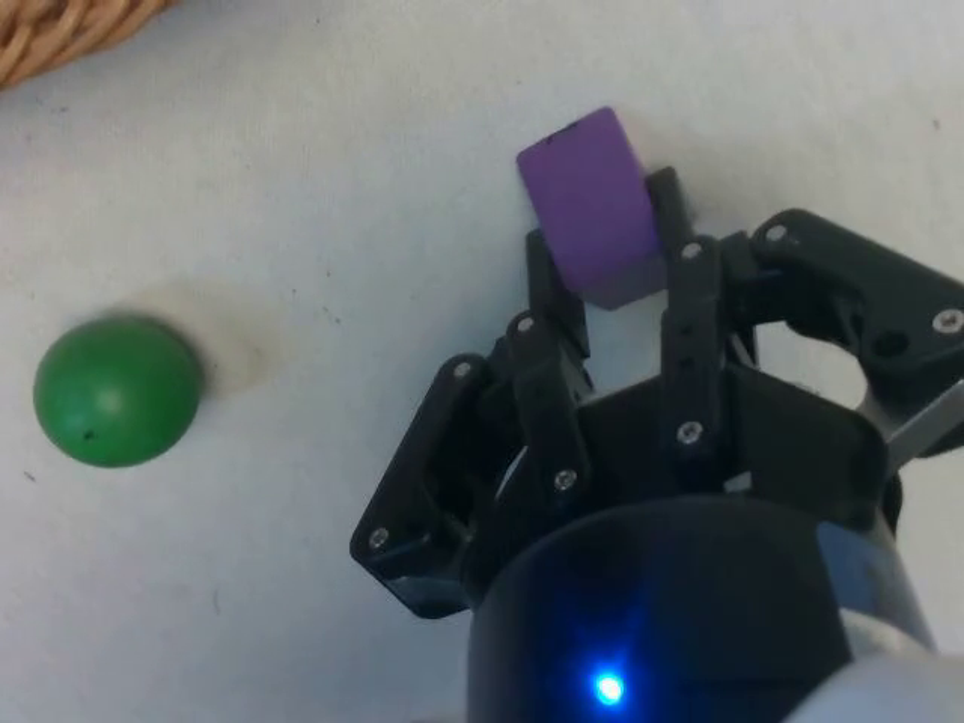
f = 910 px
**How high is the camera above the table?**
23.2 centimeters

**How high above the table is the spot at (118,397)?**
3.7 centimeters

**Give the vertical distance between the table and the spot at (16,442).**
0.0 centimeters

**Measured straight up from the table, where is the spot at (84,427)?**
4.2 centimeters

